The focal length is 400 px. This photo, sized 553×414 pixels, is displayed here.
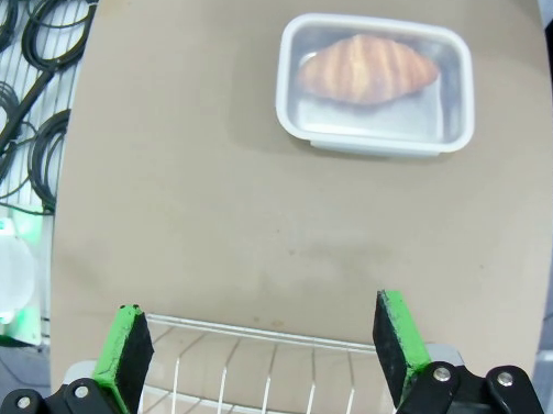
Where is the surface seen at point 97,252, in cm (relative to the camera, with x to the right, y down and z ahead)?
(-21.6, 5.3, 44.7)

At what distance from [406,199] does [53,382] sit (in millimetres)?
497

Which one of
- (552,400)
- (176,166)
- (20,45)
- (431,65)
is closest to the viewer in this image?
(431,65)

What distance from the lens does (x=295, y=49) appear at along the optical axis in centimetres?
40.8

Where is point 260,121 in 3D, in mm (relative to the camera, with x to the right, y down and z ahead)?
(-18, -96, 442)

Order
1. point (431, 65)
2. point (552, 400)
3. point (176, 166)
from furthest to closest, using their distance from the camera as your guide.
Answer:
1. point (552, 400)
2. point (176, 166)
3. point (431, 65)

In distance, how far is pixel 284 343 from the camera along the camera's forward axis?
409mm

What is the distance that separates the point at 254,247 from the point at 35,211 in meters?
0.443

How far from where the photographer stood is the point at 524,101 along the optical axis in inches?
15.87

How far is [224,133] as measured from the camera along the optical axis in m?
0.445

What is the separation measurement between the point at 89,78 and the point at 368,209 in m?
0.393

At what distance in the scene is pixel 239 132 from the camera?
443mm

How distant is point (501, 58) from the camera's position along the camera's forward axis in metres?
0.412

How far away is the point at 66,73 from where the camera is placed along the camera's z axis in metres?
0.625

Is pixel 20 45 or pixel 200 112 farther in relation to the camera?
pixel 20 45

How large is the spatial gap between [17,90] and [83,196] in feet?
1.171

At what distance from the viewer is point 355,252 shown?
41.1 centimetres

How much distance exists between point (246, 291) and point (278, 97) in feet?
0.681

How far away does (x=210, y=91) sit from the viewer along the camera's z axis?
17.91 inches

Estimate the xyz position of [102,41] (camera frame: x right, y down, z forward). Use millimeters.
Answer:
(-238, -229, 482)

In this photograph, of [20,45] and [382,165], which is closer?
[382,165]

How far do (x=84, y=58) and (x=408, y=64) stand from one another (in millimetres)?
415
